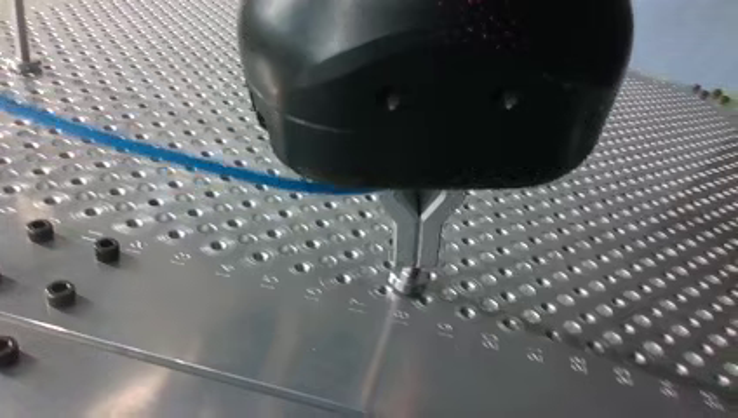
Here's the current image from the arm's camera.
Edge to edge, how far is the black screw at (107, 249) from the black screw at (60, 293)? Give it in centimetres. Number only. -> 2
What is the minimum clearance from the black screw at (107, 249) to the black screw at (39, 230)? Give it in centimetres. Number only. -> 2
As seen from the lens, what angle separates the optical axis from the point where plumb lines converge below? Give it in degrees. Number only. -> 59
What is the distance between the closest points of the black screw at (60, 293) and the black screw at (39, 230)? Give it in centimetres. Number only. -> 3
